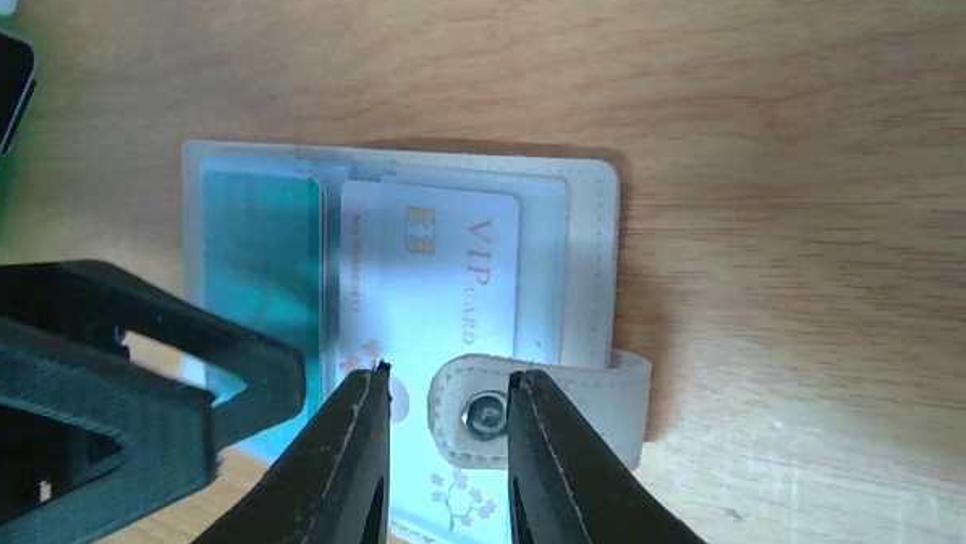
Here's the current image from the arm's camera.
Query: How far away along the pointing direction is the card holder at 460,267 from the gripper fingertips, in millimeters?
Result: Along the tool axis, the card holder at 460,267 sits beyond the tool tip by 59mm.
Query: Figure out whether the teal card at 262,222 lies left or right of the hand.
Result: To reach the teal card at 262,222, the hand has to go left.
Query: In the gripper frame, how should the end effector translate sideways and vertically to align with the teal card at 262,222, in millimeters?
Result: The alignment correction needed for the teal card at 262,222 in the tool frame is 56mm left and 23mm down.
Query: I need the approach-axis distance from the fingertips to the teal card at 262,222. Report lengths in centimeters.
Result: Only counting the approach direction, the teal card at 262,222 is forward of the fingertip plane by 9.5cm.
